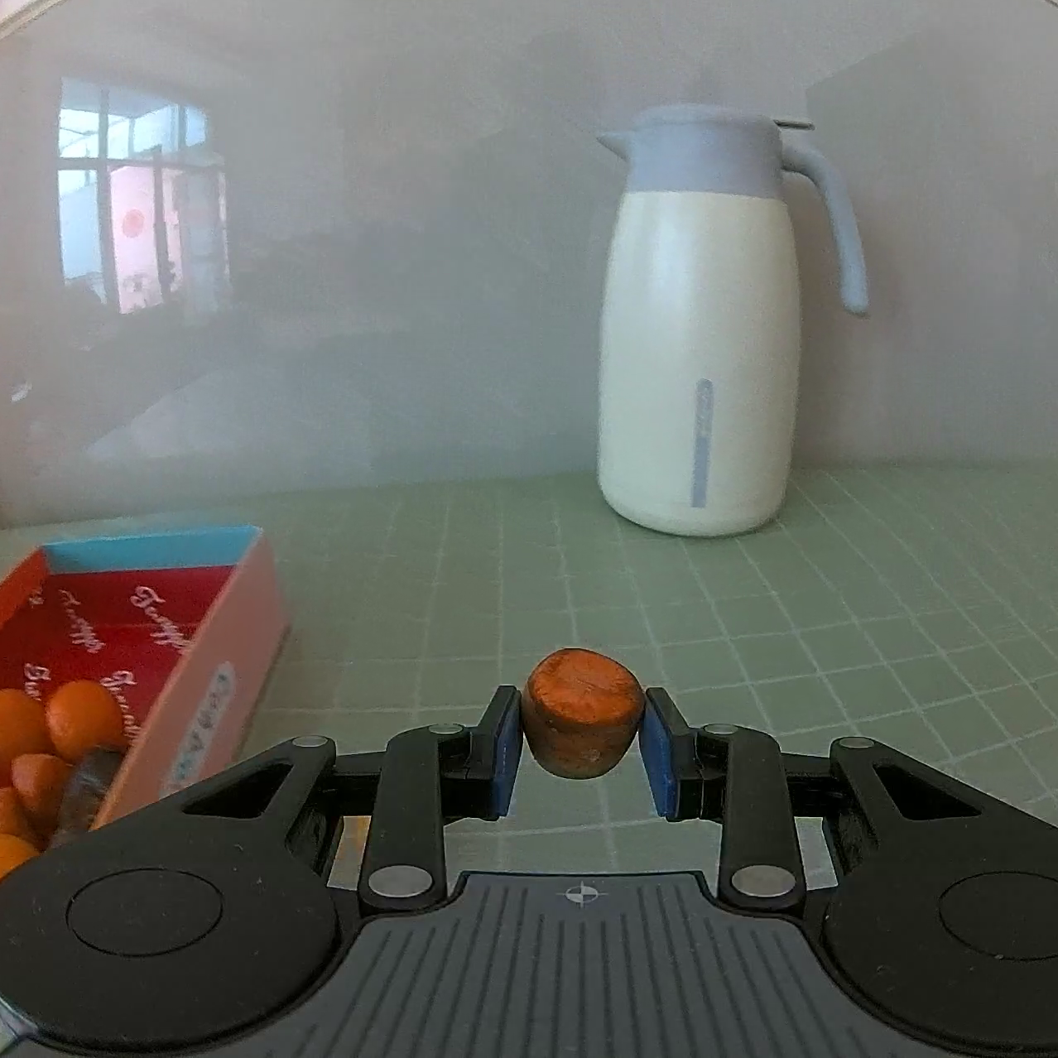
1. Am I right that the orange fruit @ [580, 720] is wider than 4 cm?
No
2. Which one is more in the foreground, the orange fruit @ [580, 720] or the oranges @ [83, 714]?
The orange fruit
